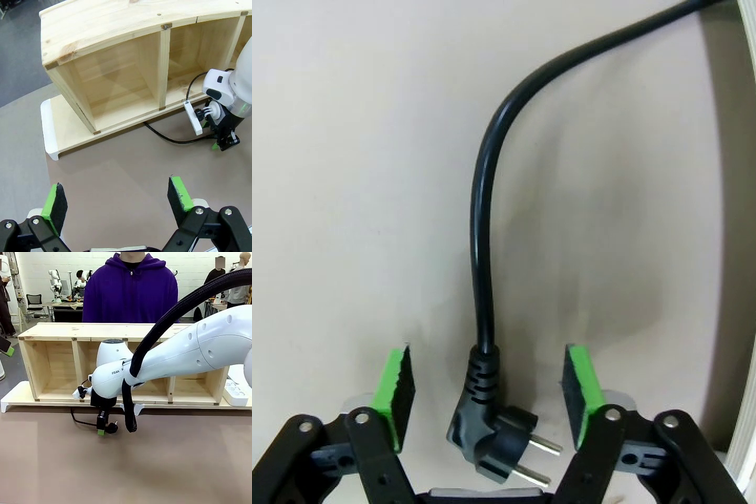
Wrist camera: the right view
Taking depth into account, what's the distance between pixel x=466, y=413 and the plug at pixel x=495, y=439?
17 mm
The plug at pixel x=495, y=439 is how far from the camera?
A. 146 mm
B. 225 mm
A
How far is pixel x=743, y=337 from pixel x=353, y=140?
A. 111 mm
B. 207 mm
B
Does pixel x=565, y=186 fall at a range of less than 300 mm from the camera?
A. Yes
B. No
A
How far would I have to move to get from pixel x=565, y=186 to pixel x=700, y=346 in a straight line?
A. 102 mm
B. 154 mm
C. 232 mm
A
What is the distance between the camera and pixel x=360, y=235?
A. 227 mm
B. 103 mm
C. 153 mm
C
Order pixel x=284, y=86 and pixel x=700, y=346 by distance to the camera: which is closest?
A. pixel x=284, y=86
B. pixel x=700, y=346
A
